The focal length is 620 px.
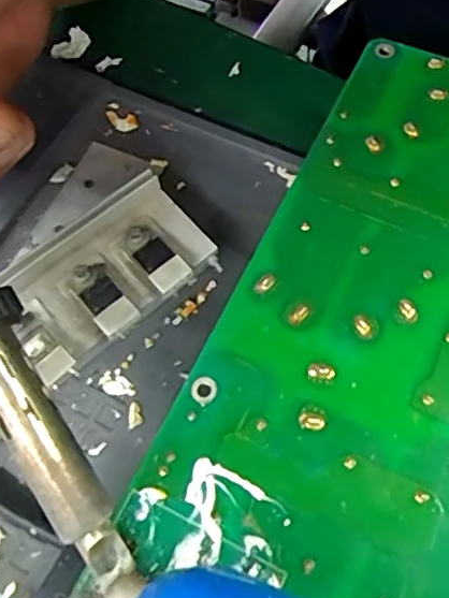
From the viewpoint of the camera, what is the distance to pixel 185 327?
7.40 inches

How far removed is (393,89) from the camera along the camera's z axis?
175mm

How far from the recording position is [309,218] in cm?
16.3

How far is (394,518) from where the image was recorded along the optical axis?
134 millimetres

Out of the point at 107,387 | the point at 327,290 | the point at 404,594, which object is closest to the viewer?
the point at 404,594

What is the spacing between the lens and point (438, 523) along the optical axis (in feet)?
0.433

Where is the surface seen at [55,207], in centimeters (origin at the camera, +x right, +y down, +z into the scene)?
(-5.6, -3.0, 20.6)

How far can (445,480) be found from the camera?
13.5cm

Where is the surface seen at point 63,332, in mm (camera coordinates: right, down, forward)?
(-43, 9, 172)

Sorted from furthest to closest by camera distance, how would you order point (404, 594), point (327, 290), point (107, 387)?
point (107, 387)
point (327, 290)
point (404, 594)

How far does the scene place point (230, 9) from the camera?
39.38 inches

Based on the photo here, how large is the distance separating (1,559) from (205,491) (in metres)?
0.064

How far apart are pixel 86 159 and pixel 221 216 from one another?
51 millimetres

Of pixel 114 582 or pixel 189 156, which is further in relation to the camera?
pixel 189 156

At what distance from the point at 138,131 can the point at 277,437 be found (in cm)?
12.3

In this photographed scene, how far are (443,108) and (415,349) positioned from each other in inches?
2.88

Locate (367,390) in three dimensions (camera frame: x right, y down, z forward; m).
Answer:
(0.033, 0.021, 0.144)

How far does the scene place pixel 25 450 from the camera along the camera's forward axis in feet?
0.422

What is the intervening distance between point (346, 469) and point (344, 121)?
0.311ft

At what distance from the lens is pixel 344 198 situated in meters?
0.164

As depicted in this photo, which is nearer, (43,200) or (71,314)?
(71,314)

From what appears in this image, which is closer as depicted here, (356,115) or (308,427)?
(308,427)
